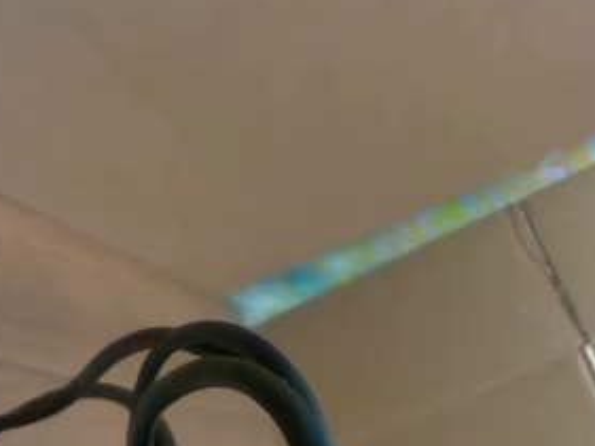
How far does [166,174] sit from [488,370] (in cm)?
45.8

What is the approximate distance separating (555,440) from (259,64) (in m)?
0.54

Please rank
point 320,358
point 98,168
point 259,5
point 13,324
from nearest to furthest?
point 259,5 → point 13,324 → point 98,168 → point 320,358

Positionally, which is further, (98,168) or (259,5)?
(98,168)

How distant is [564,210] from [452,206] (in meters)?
0.14

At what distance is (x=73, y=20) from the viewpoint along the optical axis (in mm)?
517

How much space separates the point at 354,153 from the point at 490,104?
0.497ft

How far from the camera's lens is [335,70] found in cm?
62.8

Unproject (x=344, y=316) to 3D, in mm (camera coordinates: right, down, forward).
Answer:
(66, 131, 958)

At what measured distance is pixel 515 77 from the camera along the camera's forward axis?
696 millimetres

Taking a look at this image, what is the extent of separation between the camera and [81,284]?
0.71 meters

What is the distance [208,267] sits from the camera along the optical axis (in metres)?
0.88

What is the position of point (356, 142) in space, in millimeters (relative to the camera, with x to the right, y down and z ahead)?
(63, -84, 728)

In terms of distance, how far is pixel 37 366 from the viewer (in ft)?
1.96

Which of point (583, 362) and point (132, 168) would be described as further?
point (583, 362)

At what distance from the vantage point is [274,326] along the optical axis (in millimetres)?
1001

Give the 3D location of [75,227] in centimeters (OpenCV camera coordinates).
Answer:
(-22.9, 0.5, 73.1)

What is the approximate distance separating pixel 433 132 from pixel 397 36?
163 mm

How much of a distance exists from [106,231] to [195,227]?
0.318 ft

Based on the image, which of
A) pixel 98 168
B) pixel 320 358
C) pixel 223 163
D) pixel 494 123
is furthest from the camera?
pixel 320 358

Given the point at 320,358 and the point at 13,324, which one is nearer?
the point at 13,324

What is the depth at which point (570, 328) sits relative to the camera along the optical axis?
814 mm

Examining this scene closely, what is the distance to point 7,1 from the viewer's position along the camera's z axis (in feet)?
1.61
